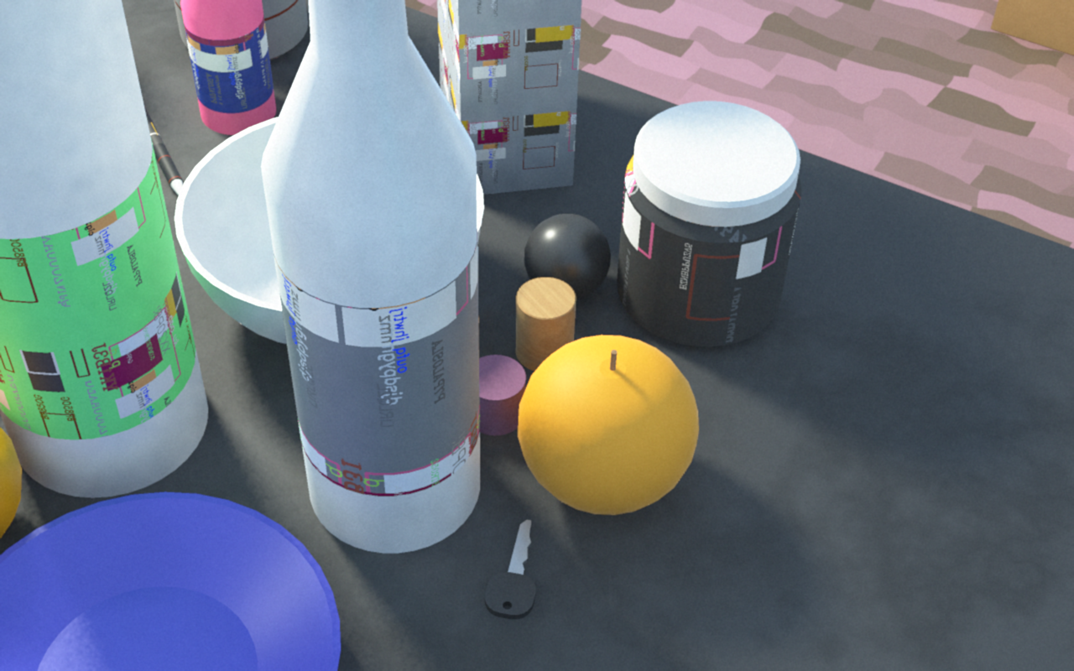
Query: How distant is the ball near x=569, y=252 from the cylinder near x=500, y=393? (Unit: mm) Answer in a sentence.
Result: The Euclidean distance from the cylinder near x=500, y=393 to the ball near x=569, y=252 measures 86 millimeters.
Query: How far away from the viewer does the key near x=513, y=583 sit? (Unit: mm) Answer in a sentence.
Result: From the lens, the key near x=513, y=583 is about 629 millimeters away.
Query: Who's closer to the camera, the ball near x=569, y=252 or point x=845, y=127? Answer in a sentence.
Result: Checking the ball near x=569, y=252 against point x=845, y=127, the one with less depth is the ball near x=569, y=252.
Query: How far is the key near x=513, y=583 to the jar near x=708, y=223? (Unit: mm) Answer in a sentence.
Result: Going straight from the key near x=513, y=583 to the jar near x=708, y=223 covers 181 millimeters.
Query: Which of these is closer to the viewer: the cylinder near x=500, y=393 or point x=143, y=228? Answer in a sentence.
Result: Of the cylinder near x=500, y=393 and point x=143, y=228, the camera is closer to point x=143, y=228.
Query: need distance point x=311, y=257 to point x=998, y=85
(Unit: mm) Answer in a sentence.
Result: Point x=998, y=85 lies at a distance from point x=311, y=257 of about 1958 millimeters.
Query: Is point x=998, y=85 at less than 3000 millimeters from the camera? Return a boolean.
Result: True
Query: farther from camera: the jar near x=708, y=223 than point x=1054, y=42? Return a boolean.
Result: False
